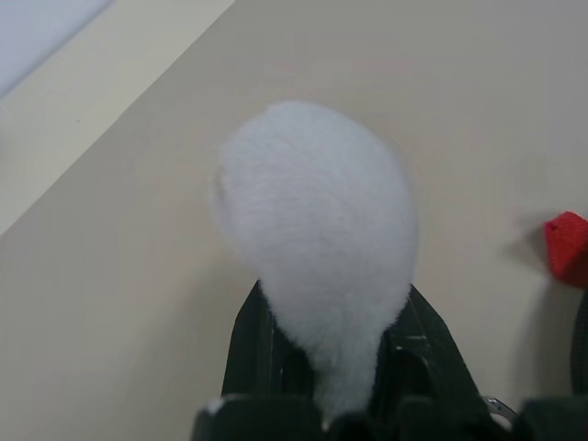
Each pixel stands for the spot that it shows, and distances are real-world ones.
* **spatial distance the point at (184, 52) to the point at (50, 54):** 6 inches
* **spatial distance the point at (413, 376) to the point at (294, 155):** 2 inches
* **spatial distance the point at (515, 239) to the point at (354, 296):** 4 inches
